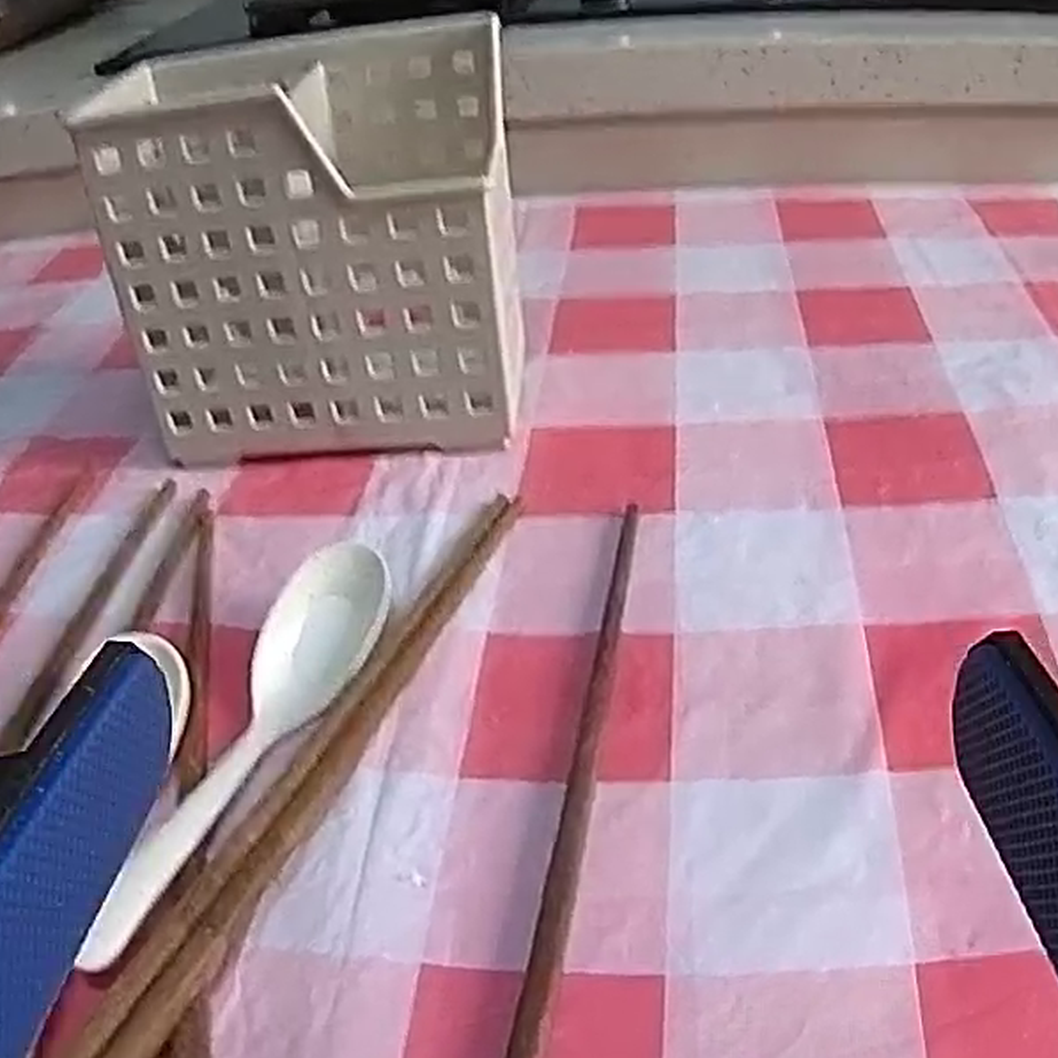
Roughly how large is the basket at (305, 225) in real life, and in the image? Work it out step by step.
True span ~ 16.4 cm
Edges: (283, 41), (314, 453)
Span in pixels = sqrt((314 - 283)**2 + (453 - 41)**2) = 413 px
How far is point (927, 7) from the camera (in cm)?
64.1
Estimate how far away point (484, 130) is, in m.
0.42
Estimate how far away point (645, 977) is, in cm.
21.9
